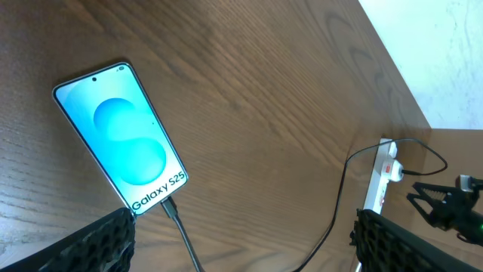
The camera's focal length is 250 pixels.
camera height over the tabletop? The camera is at 26.6 centimeters.
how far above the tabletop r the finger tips The tips are 19.5 centimeters up.
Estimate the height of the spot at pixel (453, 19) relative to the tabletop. Its height is 14.0 centimeters.
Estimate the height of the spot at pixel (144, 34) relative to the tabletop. Its height is 0.0 centimeters.
